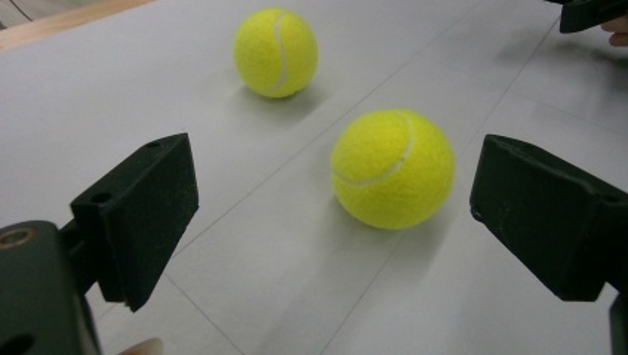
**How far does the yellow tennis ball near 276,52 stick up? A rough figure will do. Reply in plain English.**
As it sits, the yellow tennis ball near 276,52 is 6 cm tall.

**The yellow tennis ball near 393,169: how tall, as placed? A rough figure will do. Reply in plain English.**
The yellow tennis ball near 393,169 stands 6 cm high.

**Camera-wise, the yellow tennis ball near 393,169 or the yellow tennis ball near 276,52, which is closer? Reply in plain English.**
Between the yellow tennis ball near 393,169 and the yellow tennis ball near 276,52, the one that comes first in depth is the yellow tennis ball near 393,169.

